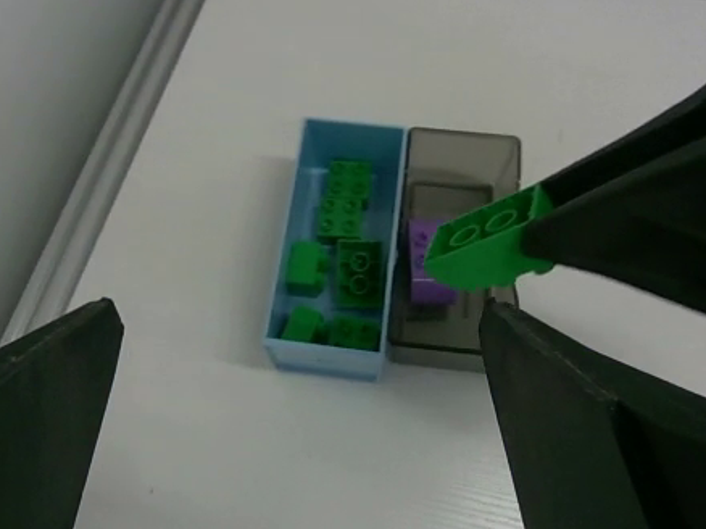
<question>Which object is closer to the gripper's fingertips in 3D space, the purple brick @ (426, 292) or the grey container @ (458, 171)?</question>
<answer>purple brick</answer>
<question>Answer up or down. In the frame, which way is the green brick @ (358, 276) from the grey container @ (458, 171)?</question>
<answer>down</answer>
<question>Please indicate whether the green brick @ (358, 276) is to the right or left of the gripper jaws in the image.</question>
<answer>right</answer>
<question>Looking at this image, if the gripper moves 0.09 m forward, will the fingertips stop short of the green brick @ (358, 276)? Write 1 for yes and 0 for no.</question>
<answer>1</answer>
